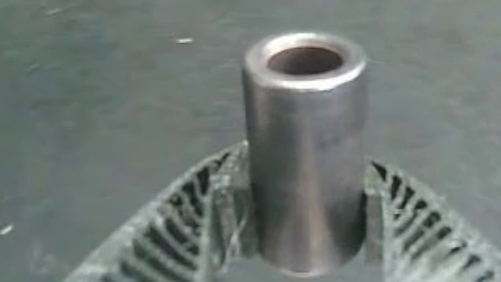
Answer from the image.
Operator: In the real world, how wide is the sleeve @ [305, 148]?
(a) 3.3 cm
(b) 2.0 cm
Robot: b
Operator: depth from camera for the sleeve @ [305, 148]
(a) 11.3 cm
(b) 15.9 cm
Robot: a
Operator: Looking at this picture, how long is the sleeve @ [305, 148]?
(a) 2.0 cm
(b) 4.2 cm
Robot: b
